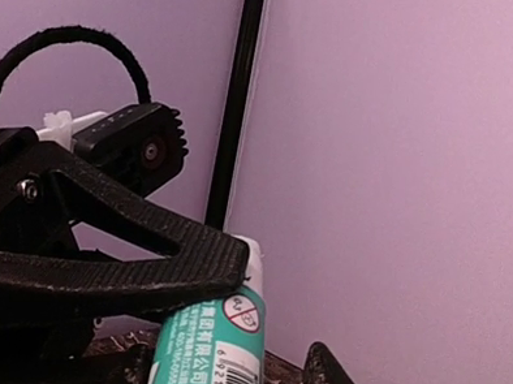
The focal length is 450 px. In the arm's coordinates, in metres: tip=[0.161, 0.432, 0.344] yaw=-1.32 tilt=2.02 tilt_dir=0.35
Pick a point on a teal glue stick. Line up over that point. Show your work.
Teal glue stick: at (207, 370)
Where the gripper would land: (227, 362)
Offset right in the picture ~ -0.005 m
Offset up in the picture ~ -0.021 m
Picture right, in the arm's axes = (cos(yaw), sin(yaw)) = (cos(-1.32), sin(-1.32)) = (0.248, -0.969)
Picture up, in the arm's axes = (-sin(yaw), cos(yaw)) = (0.969, 0.248)
Move = offset right * picture right + offset up * picture up = -0.005 * (0.248, -0.969) + (-0.021) * (0.969, 0.248) = (-0.022, 0.000) m
Goal = tip + move = (0.161, 0.432) + (-0.022, 0.000) = (0.139, 0.432) m
Distance to move = sqrt((-0.022)**2 + 0.000**2) = 0.022 m
Already lined up (within 0.02 m)? 0.022 >= 0.02, so no
